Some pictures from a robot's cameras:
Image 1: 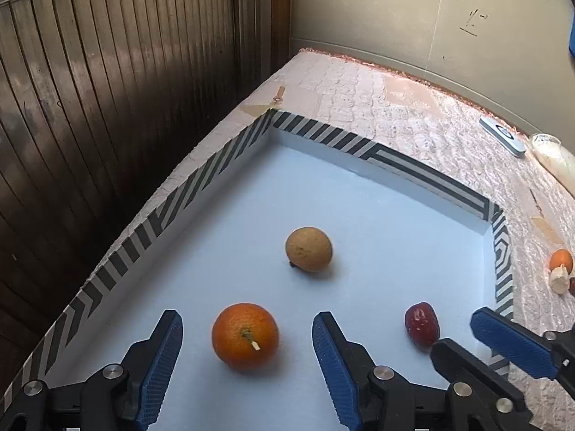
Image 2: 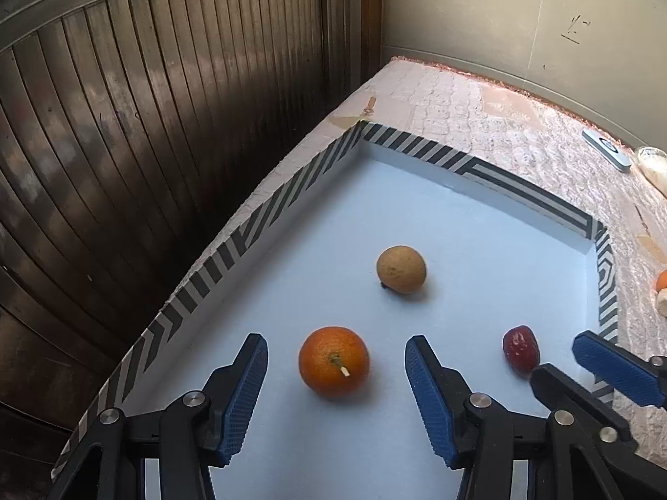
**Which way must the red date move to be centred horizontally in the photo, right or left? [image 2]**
left

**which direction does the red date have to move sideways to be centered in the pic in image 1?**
left

